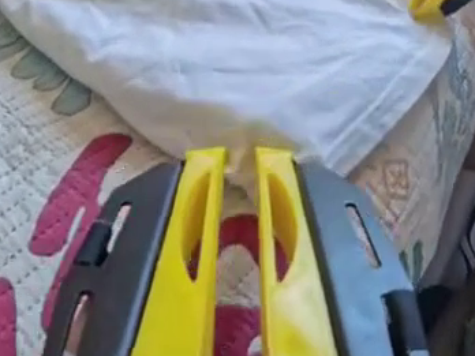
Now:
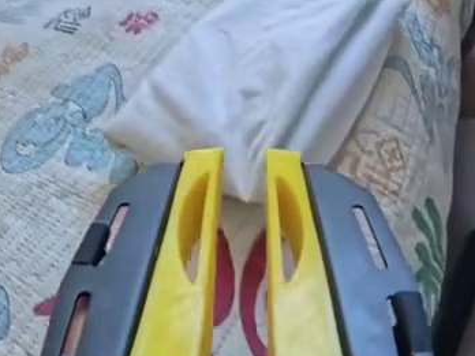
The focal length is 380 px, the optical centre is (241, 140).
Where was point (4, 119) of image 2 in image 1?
out of view
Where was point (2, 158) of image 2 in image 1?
out of view
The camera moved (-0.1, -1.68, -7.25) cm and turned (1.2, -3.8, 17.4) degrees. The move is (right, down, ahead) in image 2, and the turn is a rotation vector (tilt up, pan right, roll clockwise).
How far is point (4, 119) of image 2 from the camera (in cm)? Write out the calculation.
Same point in image 1: out of view, so can't triangulate
Estimated depth ≈ 43.9 cm
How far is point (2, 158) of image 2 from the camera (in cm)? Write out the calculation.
Same point in image 1: out of view, so can't triangulate
Estimated depth ≈ 39.5 cm
